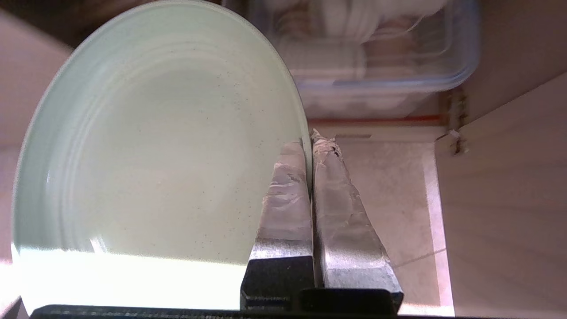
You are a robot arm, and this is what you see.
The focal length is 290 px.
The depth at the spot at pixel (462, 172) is 47 centimeters.
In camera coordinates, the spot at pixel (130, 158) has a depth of 19 centimeters.
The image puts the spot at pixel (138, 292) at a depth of 17 centimeters.
